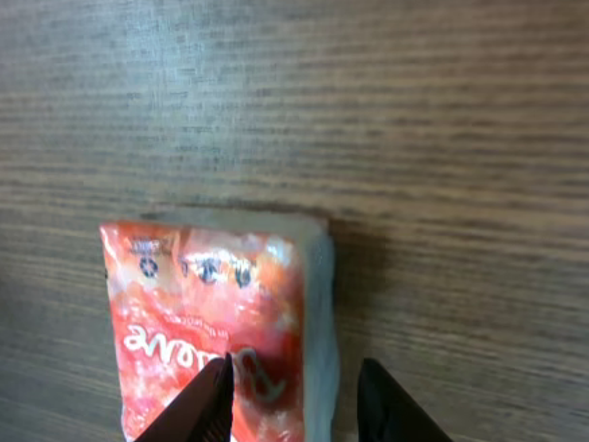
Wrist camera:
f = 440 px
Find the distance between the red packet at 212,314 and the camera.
9.7 cm.
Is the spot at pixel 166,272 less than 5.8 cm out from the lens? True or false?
False.
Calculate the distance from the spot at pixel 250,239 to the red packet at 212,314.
2.0 cm.
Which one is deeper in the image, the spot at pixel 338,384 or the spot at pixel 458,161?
The spot at pixel 338,384.
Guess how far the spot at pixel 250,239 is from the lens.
9.2 cm.
